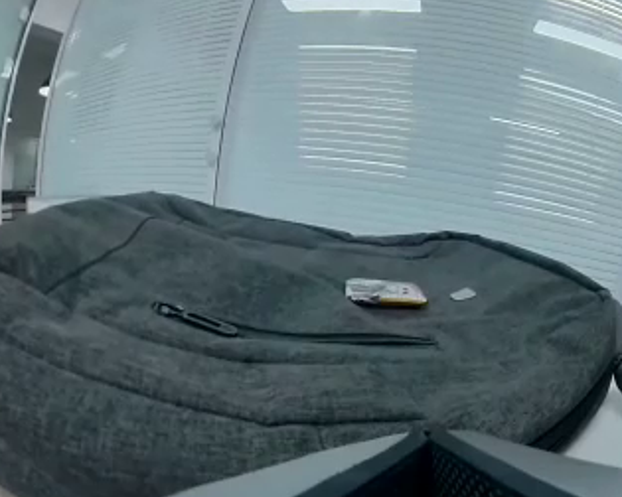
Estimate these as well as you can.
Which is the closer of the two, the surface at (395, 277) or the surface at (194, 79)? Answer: the surface at (395, 277)
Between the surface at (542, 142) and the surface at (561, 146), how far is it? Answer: about 49 mm
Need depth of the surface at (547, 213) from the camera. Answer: about 526 mm
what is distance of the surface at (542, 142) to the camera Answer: about 520 mm
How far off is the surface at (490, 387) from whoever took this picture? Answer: about 112 mm
